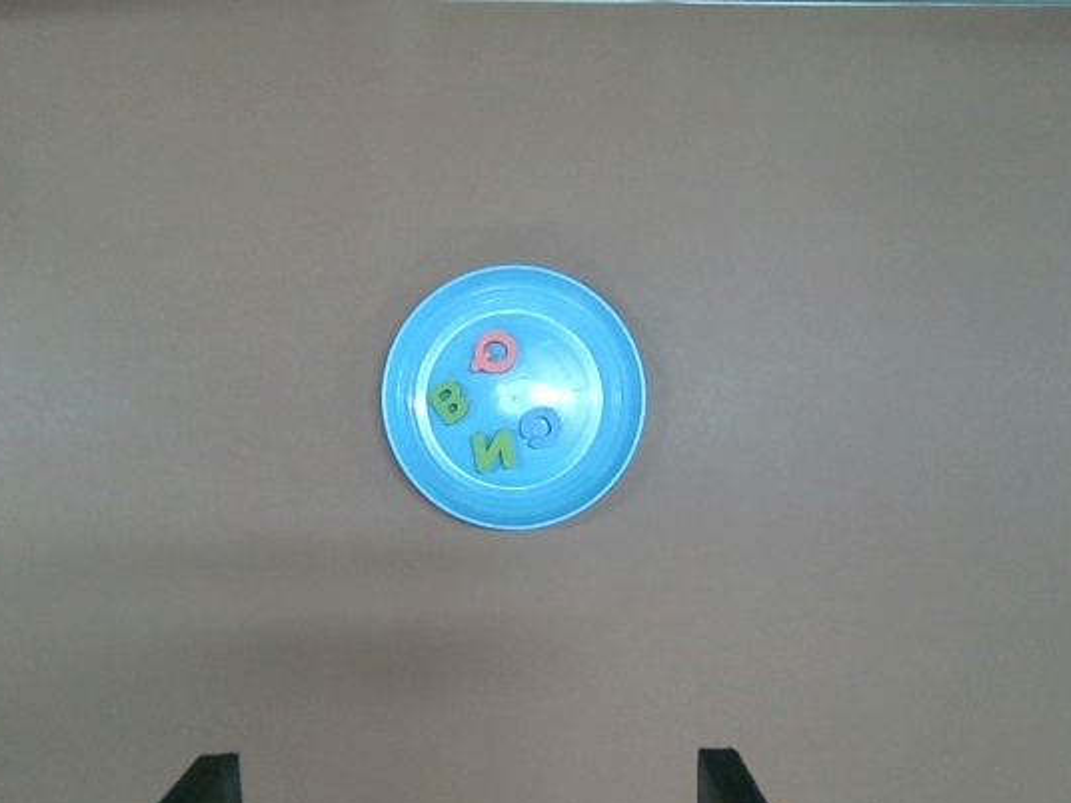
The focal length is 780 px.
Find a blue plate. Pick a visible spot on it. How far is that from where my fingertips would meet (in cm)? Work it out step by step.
Where the fingertips would meet: at (469, 764), depth ≈ 16.4 cm
Blue plate: at (594, 368), depth ≈ 59.4 cm
Ahead = object depth - fingertip depth = 59.4 - 16.4 = 43.0 cm
Right of the fingertips ≈ 6.8 cm
Down from the fingertips ≈ -14.7 cm
Total distance = √(ahead² + right² + down²) = √(43.0² + 6.8² + (-14.7)²) = 45.9 cm
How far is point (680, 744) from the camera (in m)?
0.613
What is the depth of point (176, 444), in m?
0.606
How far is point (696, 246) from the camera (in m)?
0.599
